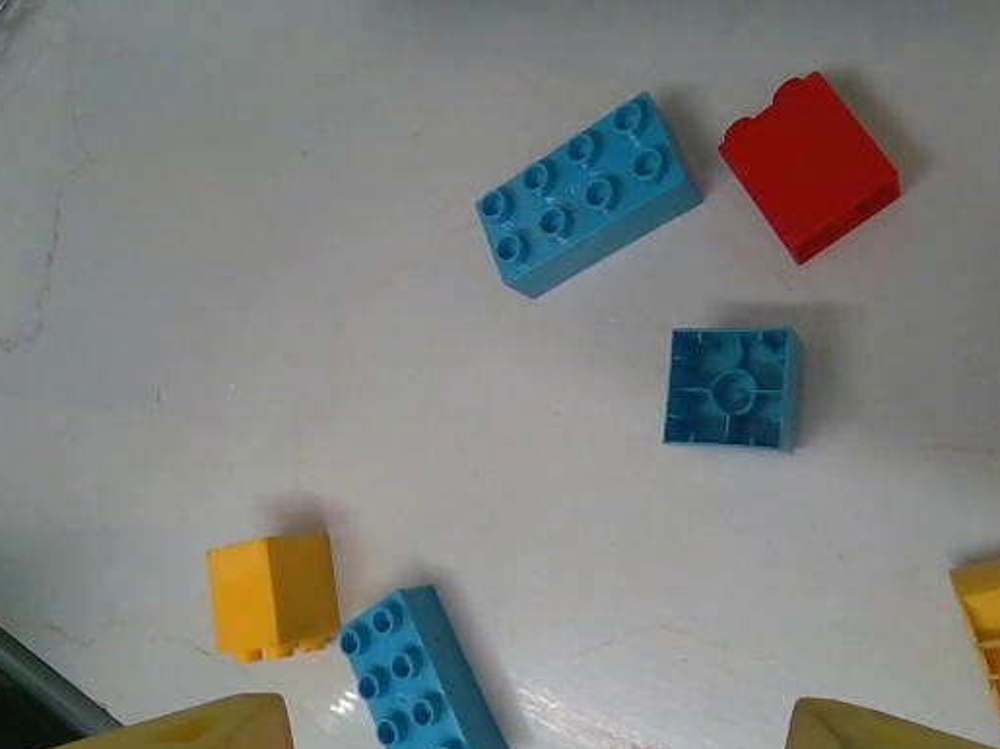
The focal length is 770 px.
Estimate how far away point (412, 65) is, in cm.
28.8
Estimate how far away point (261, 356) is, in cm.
31.7
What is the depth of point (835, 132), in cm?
19.8
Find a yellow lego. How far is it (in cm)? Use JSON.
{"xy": [274, 596], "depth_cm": 26.5}
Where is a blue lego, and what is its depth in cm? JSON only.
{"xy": [733, 375], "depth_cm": 20.7}
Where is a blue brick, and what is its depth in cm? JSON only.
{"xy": [616, 181], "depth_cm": 22.3}
